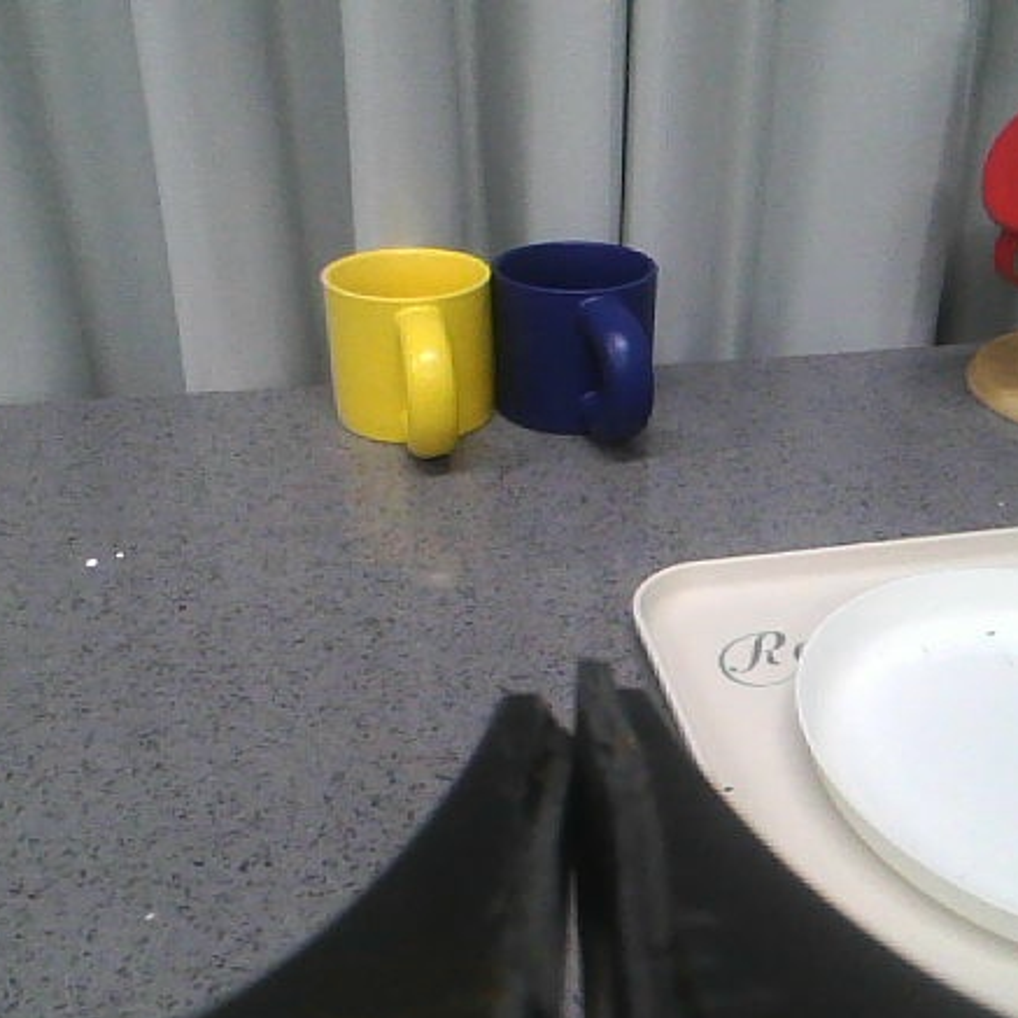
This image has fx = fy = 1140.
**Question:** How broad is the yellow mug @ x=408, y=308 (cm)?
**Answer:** ~8.2cm

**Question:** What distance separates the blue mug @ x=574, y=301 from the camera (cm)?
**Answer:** ~57.0cm

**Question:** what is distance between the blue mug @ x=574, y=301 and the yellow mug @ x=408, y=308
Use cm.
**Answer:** ~8.2cm

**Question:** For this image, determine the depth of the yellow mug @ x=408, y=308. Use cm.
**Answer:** ~56.2cm

